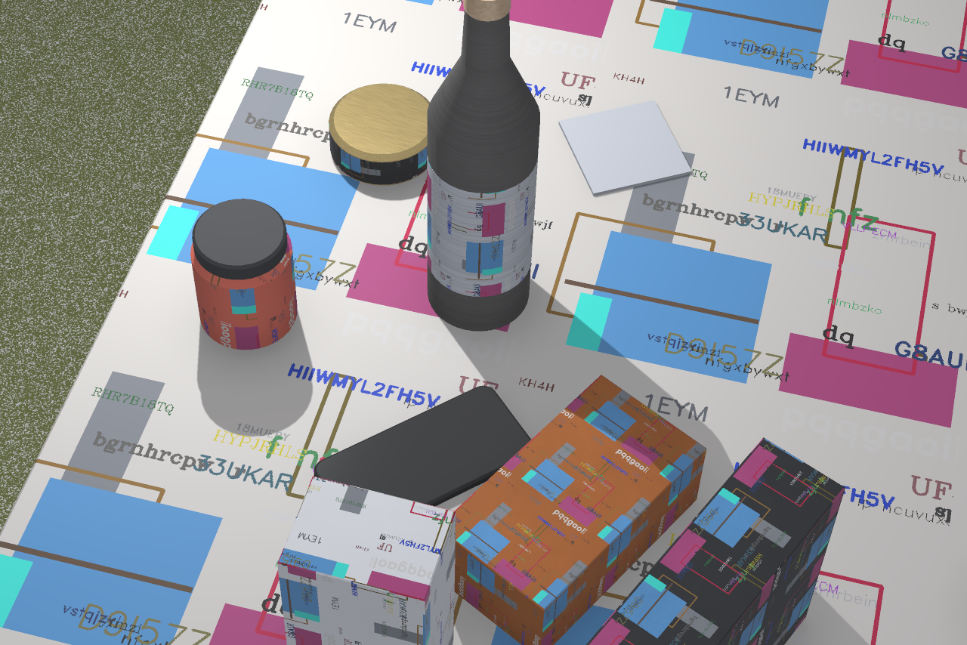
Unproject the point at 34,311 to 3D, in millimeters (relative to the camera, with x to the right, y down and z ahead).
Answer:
(-559, -14, 2385)

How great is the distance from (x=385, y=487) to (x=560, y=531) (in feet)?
0.474

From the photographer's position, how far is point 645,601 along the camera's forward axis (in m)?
1.089

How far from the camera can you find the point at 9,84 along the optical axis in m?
2.632

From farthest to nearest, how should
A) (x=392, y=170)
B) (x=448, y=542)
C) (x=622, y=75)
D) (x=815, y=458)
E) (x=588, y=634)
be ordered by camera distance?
(x=622, y=75)
(x=392, y=170)
(x=815, y=458)
(x=588, y=634)
(x=448, y=542)

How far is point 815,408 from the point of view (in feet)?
4.492

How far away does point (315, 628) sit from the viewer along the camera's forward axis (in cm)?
114.1

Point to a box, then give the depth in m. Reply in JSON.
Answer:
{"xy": [573, 513], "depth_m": 1.234}

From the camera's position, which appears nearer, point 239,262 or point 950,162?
point 239,262

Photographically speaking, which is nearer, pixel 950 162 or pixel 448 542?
pixel 448 542

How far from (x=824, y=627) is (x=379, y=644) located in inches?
12.25

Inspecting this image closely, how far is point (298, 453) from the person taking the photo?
4.381 ft

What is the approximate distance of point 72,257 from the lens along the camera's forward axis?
244.2cm

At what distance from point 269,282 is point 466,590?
0.850 ft

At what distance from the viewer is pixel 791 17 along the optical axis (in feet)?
5.329

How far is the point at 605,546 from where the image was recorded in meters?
1.219

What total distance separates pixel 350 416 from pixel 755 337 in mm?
303

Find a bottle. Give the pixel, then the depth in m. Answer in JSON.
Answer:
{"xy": [481, 178], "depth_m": 1.278}

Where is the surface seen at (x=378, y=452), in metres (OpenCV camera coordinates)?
(-0.073, 0.090, 1.327)
